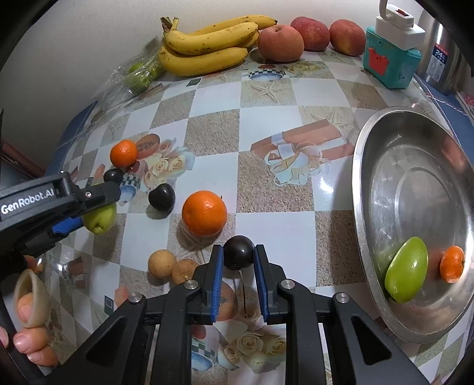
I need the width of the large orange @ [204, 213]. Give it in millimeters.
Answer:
36 mm
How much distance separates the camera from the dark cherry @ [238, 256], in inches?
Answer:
4.7 in
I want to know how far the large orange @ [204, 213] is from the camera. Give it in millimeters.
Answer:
130 mm
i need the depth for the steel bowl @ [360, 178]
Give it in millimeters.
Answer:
109 mm
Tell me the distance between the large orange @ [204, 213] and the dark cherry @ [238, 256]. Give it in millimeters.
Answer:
39 mm
